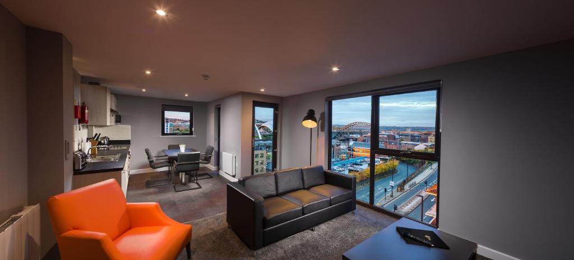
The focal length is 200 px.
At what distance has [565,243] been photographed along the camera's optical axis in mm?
1983

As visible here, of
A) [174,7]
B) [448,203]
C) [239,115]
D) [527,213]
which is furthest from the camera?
[239,115]

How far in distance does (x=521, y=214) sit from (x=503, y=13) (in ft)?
7.07

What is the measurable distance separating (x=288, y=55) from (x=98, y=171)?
2.91 meters

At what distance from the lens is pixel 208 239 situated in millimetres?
2602

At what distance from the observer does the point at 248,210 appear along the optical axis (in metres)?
2.40

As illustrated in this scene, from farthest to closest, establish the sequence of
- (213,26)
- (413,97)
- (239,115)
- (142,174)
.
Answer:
1. (142,174)
2. (239,115)
3. (413,97)
4. (213,26)

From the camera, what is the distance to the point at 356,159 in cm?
416

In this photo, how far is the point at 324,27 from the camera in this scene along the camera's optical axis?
179 cm

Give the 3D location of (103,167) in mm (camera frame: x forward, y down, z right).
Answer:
(2848, 528, -2601)

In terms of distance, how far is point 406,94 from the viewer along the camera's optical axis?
3.33m

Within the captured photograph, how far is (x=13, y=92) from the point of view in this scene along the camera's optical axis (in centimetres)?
169

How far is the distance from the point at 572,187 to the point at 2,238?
476 centimetres

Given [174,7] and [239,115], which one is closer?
[174,7]

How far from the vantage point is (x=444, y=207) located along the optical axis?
2.80 metres

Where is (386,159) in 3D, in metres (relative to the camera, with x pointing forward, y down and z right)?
(3.60, 0.53, 1.78)

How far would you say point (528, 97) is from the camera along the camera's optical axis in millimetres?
2191

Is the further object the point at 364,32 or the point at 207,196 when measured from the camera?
the point at 207,196

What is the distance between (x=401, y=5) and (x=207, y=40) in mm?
1787

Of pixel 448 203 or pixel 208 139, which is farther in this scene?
pixel 208 139

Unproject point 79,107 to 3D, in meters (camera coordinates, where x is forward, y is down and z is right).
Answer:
(2.83, -0.31, -2.93)

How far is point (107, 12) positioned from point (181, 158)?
11.7ft

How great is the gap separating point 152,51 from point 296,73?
1986 mm
